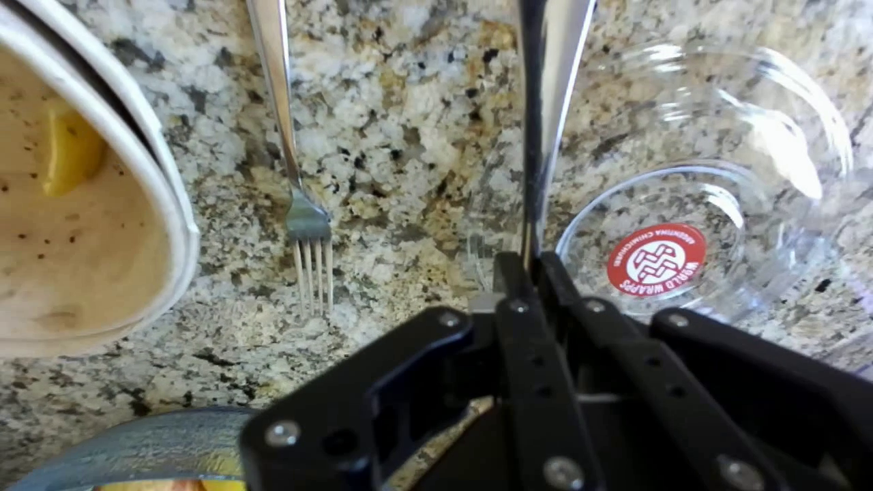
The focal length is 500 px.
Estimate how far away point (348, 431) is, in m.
0.09
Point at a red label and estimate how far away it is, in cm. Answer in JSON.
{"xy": [657, 259], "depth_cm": 27.1}
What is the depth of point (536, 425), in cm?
7.7
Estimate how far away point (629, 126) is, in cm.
26.5
